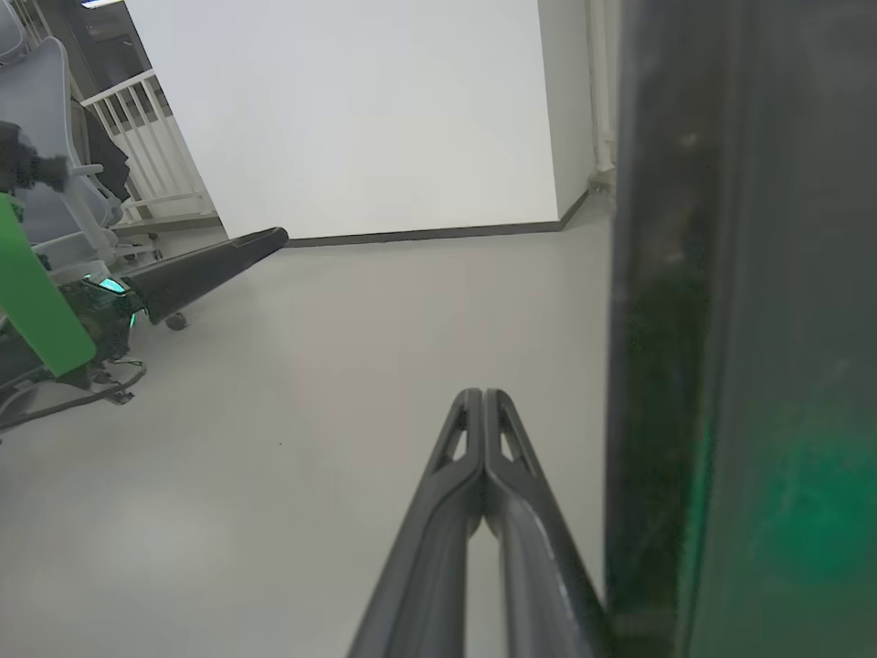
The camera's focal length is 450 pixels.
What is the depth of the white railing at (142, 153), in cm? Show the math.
Actual size ≈ 78.1 cm
Endpoints: (114, 86), (169, 216)
Size in the image = √((169 - 114)² + (216 - 86)²) = 141 px
Distance = focal length × actual size / size in the image = 450 × 78.1 / 141 = 249.3 cm
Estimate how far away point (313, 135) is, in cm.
158.5
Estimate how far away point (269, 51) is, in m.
1.45
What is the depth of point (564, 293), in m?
1.12
